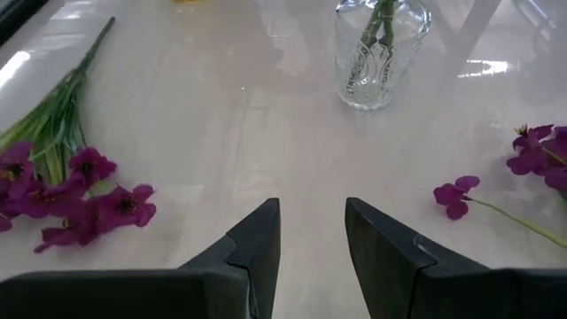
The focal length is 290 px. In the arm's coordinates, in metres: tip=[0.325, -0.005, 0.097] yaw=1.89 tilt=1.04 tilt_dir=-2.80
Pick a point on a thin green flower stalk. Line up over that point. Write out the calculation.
Thin green flower stalk: pixel (48, 128)
Where the gripper would land: (306, 286)
Offset right in the picture ≈ -0.211 m
Offset up in the picture ≈ 0.116 m
Picture right, in the arm's axes = (cos(yaw), sin(yaw)) = (cos(1.89), sin(1.89)) = (-0.314, 0.949)
Picture up, in the arm's axes = (-sin(yaw), cos(yaw)) = (-0.949, -0.314)
Move = offset right × picture right + offset up × picture up = -0.211 × (-0.314, 0.949) + 0.116 × (-0.949, -0.314) = (-0.044, -0.237) m
New position = tip + move = (0.325, -0.005) + (-0.044, -0.237) = (0.281, -0.242) m
Distance to move = √((-0.044)² + (-0.237)²) = 0.241 m
Lined up before the move (within 0.02 m)? 0.241 ≥ 0.02, so no
